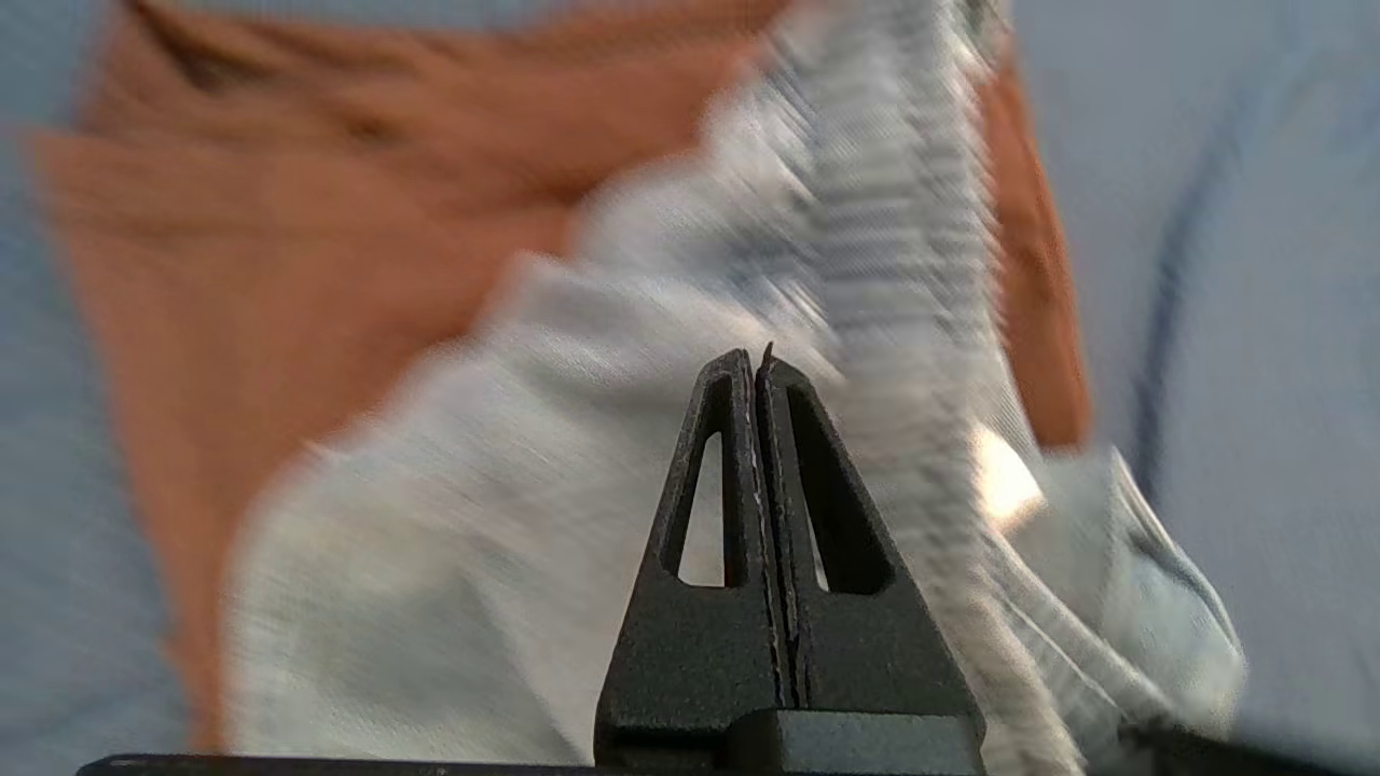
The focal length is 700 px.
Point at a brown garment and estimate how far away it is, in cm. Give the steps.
Position in the image: (308, 176)
Edges: (98, 62), (448, 338)
Size in the image = sqrt((448 - 98)^2 + (338 - 62)^2) = 446 px
True size: about 11.8 cm
Distance = focal length * true size / size in the image = 700 * 11.8 / 446 = 18.5 cm
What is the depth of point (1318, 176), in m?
0.358
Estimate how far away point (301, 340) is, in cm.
19.2
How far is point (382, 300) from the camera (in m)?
0.199
